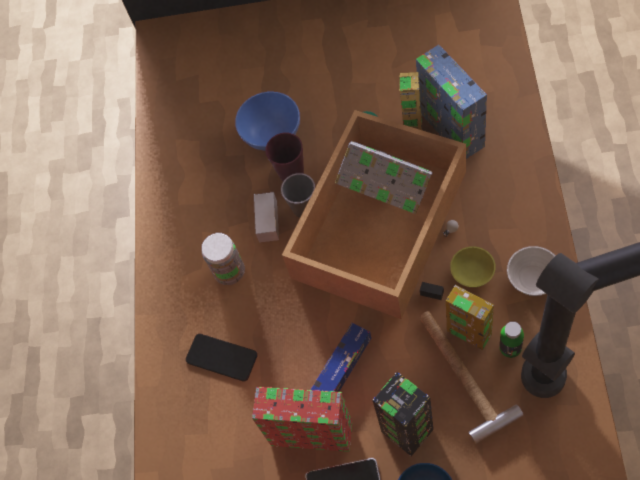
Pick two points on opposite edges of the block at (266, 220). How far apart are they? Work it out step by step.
Actual span ~ 10.7 cm
Edge pixels: (265, 193), (267, 240)
Span in pixels = sqrt((267 - 265)**2 + (240 - 193)**2) = 47 px
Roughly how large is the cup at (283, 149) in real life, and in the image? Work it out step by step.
Actual span ~ 9.6 cm
Edge pixels: (278, 134), (293, 173)
Span in pixels = sqrt((293 - 278)**2 + (173 - 134)**2) = 42 px
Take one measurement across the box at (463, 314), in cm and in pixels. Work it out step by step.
Actual span ~ 10.5 cm
Edge pixels: (446, 305), (491, 329)
Span in pixels = sqrt((491 - 446)**2 + (329 - 305)**2) = 51 px
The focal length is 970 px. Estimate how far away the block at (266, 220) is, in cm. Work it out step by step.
Distance from the camera = focal length * actual span / span in pixels = 970 * 10.7 / 47 = 220.8 cm
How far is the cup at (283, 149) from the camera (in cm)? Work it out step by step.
Distance from the camera = focal length * actual span / span in pixels = 970 * 9.6 / 42 = 221.7 cm
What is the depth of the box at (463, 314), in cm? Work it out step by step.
Distance from the camera = focal length * actual span / span in pixels = 970 * 10.5 / 51 = 199.7 cm
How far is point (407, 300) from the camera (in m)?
2.040
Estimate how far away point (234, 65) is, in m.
2.399
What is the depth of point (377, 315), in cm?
205.6
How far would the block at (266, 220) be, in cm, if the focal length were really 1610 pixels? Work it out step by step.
Distance from the camera = focal length * actual span / span in pixels = 1610 * 10.7 / 47 = 366.5 cm
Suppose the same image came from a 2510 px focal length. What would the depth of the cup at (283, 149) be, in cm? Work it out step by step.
Distance from the camera = focal length * actual span / span in pixels = 2510 * 9.6 / 42 = 573.7 cm
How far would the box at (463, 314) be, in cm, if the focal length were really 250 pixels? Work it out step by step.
Distance from the camera = focal length * actual span / span in pixels = 250 * 10.5 / 51 = 51.5 cm
